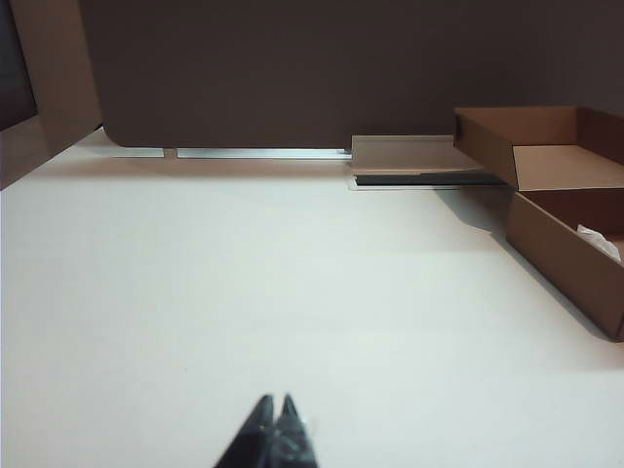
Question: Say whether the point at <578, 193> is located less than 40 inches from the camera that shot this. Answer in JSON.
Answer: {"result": true}

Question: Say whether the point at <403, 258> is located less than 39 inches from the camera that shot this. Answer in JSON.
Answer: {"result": true}

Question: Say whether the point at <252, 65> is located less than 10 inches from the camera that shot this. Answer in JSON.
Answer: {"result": false}

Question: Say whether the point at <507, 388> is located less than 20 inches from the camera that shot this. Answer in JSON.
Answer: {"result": true}

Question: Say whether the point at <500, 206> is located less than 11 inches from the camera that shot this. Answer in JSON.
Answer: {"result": false}

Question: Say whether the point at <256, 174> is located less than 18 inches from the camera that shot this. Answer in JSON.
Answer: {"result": false}

